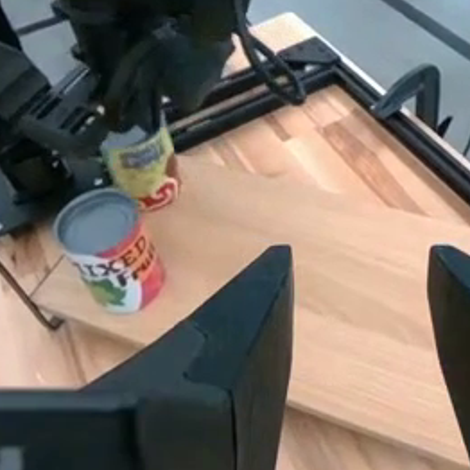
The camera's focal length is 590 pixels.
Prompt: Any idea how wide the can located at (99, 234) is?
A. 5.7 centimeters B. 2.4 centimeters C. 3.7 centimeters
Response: A

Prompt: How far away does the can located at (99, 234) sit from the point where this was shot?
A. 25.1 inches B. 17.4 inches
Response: B

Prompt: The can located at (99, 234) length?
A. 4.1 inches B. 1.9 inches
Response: A

